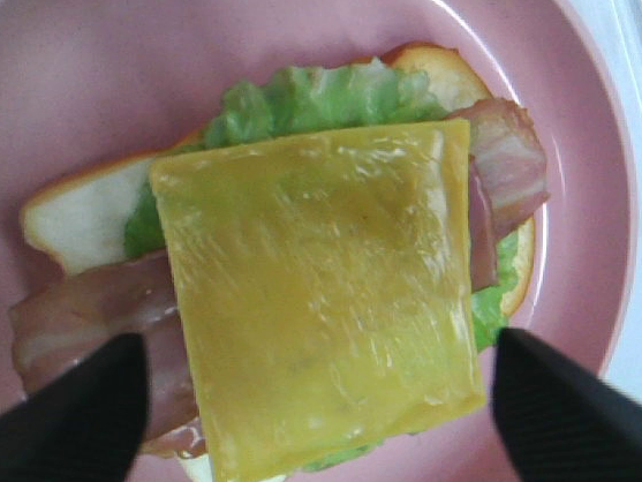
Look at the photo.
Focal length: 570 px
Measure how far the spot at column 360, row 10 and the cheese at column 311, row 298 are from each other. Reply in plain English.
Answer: Straight-line distance, the spot at column 360, row 10 to the cheese at column 311, row 298: 9.0 centimeters.
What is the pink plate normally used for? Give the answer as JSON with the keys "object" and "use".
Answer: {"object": "pink plate", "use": "holding and serving food"}
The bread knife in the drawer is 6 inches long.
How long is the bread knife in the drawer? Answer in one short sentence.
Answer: The bread knife in the drawer is 6 inches long.
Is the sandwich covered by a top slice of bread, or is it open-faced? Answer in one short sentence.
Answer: The sandwich is open-faced, with no bread on top.
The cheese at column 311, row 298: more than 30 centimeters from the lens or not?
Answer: No.
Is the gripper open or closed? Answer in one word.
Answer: Open
